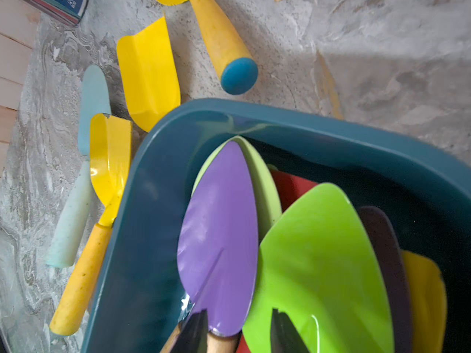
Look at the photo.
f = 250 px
Q1. How far forward of the tool tip is the pale blue shovel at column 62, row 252, along the tool axis? Use mm.
A1. 127 millimetres

Q2. is the pale blue shovel left of the jaws
A2. Yes

